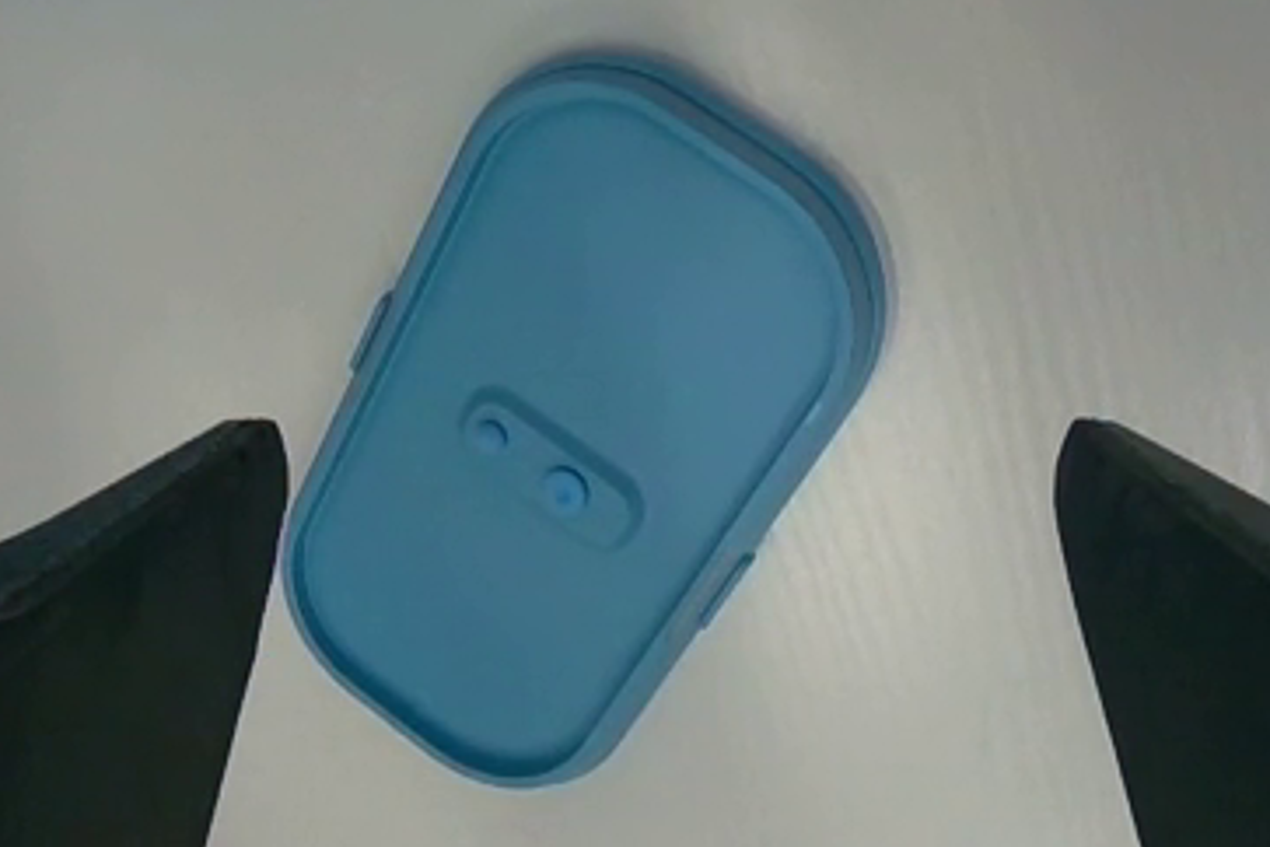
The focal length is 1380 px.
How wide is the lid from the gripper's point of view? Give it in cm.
9.9 cm.
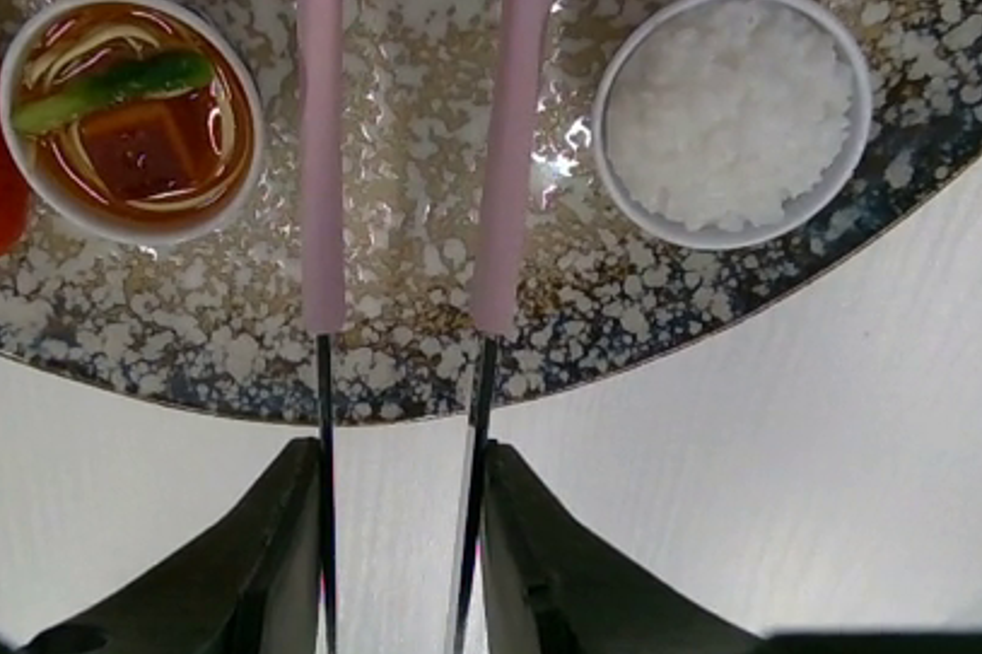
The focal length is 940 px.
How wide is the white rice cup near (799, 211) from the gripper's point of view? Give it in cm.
4.2 cm.
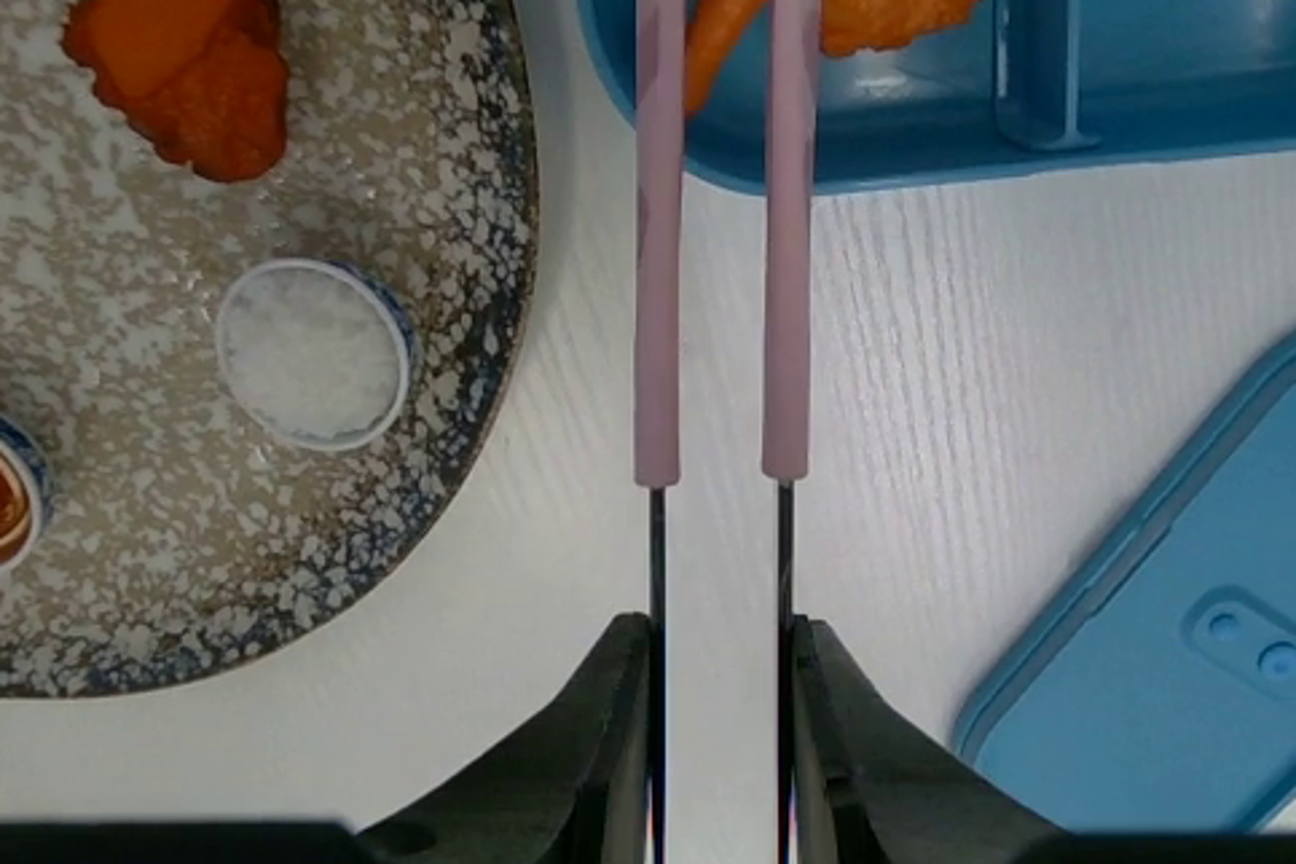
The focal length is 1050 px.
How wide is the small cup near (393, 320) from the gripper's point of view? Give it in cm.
4.2 cm.
